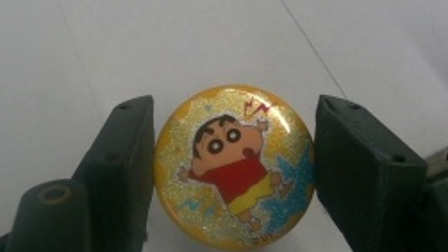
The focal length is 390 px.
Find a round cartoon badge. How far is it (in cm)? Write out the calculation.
Location: (234, 186)
Opposite edges: (233, 86), (233, 249)
Size in pixels = 249 - 86 = 163 px
Real size ≈ 3.6 cm
Depth = focal length * real size / size in pixels = 390 * 3.6 / 163 = 8.6 cm
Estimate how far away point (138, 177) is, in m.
0.08
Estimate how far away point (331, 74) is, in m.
0.16
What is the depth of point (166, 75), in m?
0.15
